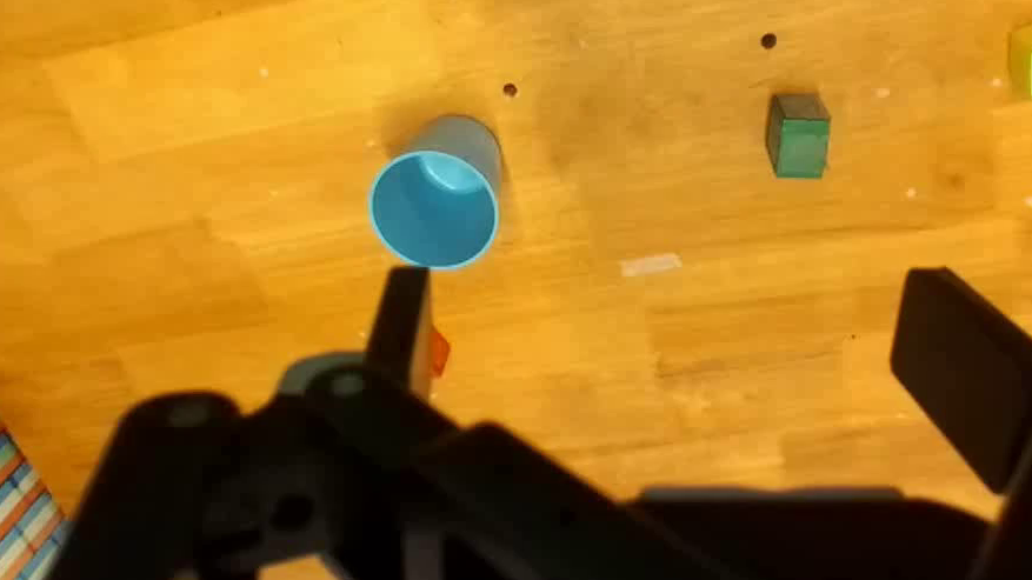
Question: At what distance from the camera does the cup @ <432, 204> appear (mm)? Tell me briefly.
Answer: The cup @ <432, 204> sits 600 mm from the camera.

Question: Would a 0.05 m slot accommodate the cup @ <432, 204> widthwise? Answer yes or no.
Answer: No.

